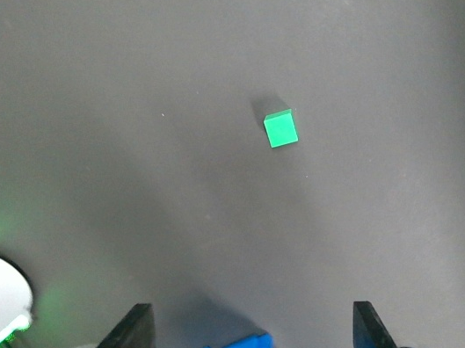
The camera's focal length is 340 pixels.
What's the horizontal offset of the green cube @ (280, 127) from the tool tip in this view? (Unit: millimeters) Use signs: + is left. -16
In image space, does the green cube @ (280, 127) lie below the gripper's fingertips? no
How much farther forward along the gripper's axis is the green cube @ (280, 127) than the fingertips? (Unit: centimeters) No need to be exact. 27
